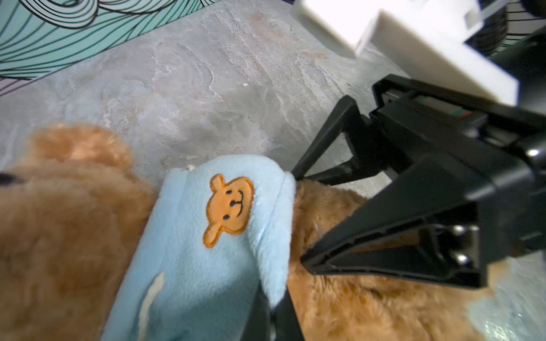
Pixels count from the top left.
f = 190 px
(1) From the camera's viewpoint, is the point at column 86, row 80 closer in than the point at column 266, row 272? Answer yes or no.
Solution: No
(2) Along the viewing direction, how far away is the point at column 375, row 256? Answer in a sentence.
Solution: The estimated depth of the point at column 375, row 256 from the camera is 10.1 cm.
(3) How much distance separates the camera from the point at column 177, row 164? Answer in a sentence.
Solution: The depth of the point at column 177, row 164 is 25.1 cm.
(4) What's the depth of the point at column 293, row 31 in this frame? Answer in a sentence.
Solution: From where the picture was taken, the point at column 293, row 31 is about 43.7 cm away.
(5) I'd like the distance from the camera to the point at column 198, row 232. Answer in a sentence.
Solution: The z-distance from the camera to the point at column 198, row 232 is 10.6 cm.
